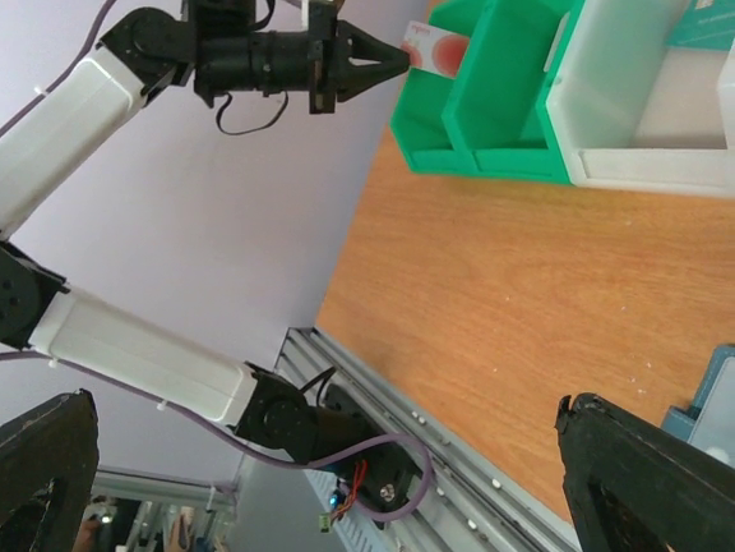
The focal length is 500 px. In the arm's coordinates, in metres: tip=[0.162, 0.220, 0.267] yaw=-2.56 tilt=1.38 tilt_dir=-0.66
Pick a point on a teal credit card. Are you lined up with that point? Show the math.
Teal credit card: at (705, 27)
Where the gripper would land if it went straight down: right of the picture
Error right in the picture ≈ 0.079 m (measured parallel to the ground, though from here the point appears left of the landing spot)
Error up in the picture ≈ 0.287 m
Picture right, in the arm's axes = (cos(yaw), sin(yaw)) = (cos(-2.56), sin(-2.56)) = (-0.836, -0.549)
Picture up, in the arm's axes = (-sin(yaw), cos(yaw)) = (0.549, -0.836)
Move = error right * picture right + error up * picture up = 0.079 * (-0.836, -0.549) + 0.287 * (0.549, -0.836) = (0.092, -0.283) m
Target = tip + move = (0.162, 0.220) + (0.092, -0.283) = (0.254, -0.063) m
Length of the move = sqrt(0.092^2 + (-0.283)^2) = 0.298 m
Lined up (within 0.02 m)? 0.298 >= 0.02, so no
